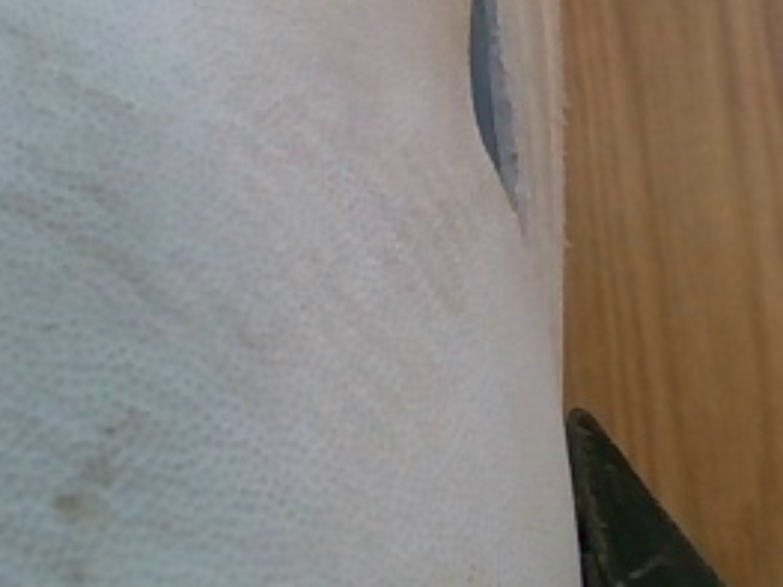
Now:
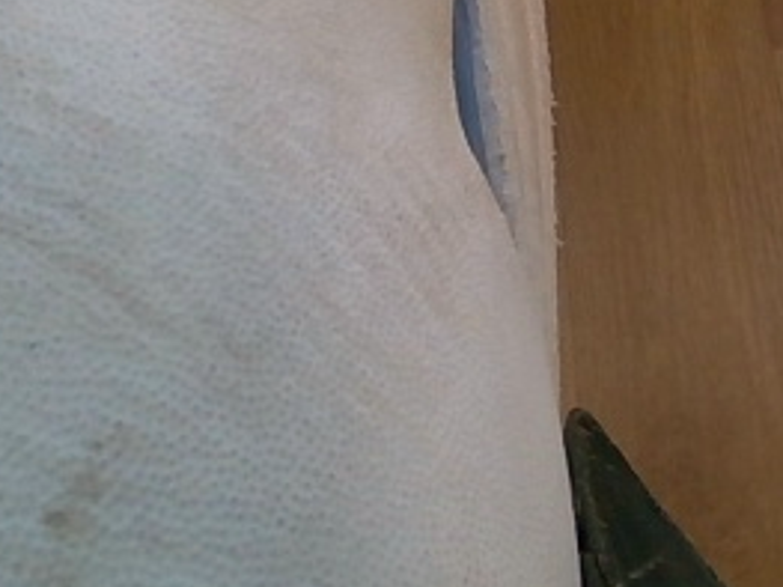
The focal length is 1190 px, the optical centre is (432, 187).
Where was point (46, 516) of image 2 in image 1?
moved
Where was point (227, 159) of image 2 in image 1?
moved
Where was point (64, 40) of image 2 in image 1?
moved
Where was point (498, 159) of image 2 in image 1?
moved
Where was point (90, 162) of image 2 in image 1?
moved
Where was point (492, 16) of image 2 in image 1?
moved
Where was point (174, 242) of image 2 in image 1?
moved
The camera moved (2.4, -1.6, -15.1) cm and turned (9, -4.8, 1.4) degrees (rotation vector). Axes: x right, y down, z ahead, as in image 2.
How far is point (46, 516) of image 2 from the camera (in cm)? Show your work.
In image 1: it moved, so can't triangulate
Estimated depth ≈ 5.6 cm
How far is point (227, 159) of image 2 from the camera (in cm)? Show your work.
In image 1: it moved, so can't triangulate
Estimated depth ≈ 6.3 cm
